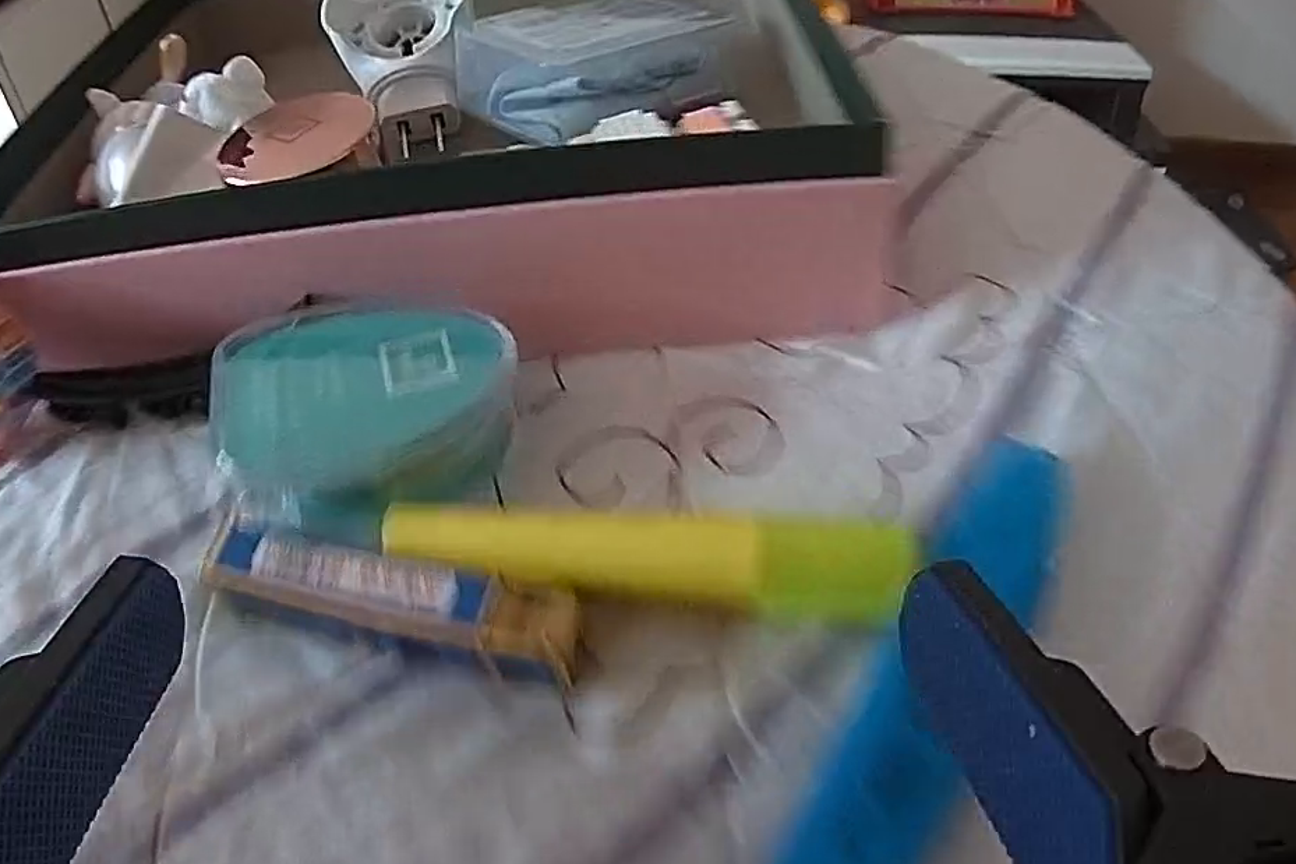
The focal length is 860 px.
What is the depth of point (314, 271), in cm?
20.9
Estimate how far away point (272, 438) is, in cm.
17.6
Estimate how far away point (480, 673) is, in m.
0.159
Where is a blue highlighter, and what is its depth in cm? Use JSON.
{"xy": [880, 796], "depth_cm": 11.6}
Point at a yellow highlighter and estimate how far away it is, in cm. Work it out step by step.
Position in the image: (811, 568)
Opposite edges: (648, 601), (655, 514)
Size in the image = √((655 − 648)² + (601 − 514)²) = 87 px
Physical size ≈ 1.6 cm
Distance from the camera = focal length × physical size ÷ size in the image = 860 × 1.6 ÷ 87 = 15.8 cm
